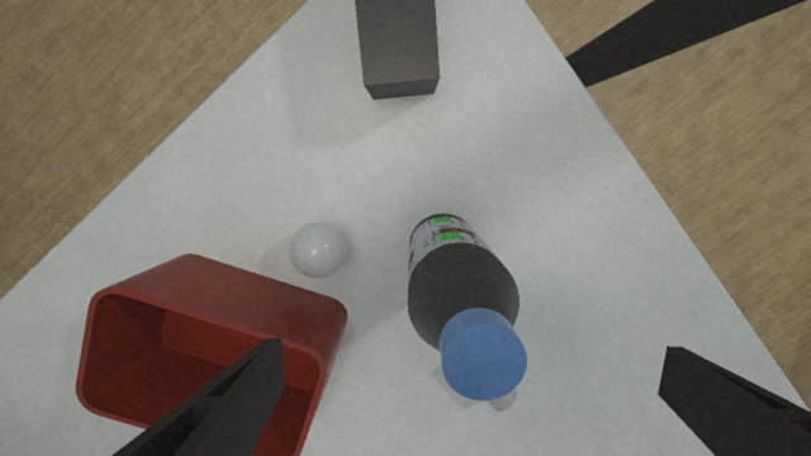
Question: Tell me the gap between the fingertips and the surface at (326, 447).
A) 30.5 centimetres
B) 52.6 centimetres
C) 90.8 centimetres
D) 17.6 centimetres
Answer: A) 30.5 centimetres

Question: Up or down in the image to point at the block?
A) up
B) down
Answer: A) up

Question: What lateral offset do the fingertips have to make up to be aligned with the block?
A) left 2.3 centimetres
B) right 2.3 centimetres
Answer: A) left 2.3 centimetres

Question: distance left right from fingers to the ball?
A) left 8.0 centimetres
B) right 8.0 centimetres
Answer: A) left 8.0 centimetres

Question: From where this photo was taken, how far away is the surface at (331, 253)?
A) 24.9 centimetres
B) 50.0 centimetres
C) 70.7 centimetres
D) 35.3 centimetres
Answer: A) 24.9 centimetres

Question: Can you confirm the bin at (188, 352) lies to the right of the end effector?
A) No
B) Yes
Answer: A) No

